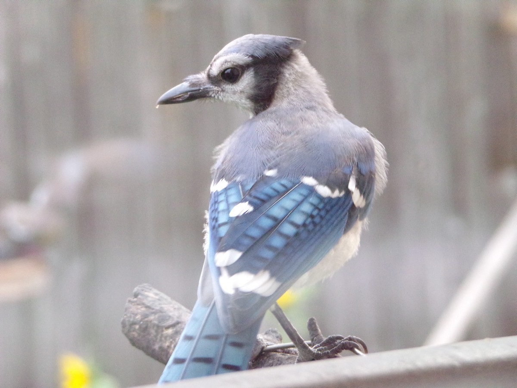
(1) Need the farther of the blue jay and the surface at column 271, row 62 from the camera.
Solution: The surface at column 271, row 62
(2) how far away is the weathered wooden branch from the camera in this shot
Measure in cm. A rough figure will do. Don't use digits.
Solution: Forty-one centimetres
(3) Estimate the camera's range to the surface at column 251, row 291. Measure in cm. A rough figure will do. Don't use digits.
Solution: Thirty-four centimetres
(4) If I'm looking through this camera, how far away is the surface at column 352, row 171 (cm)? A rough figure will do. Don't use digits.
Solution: Forty centimetres
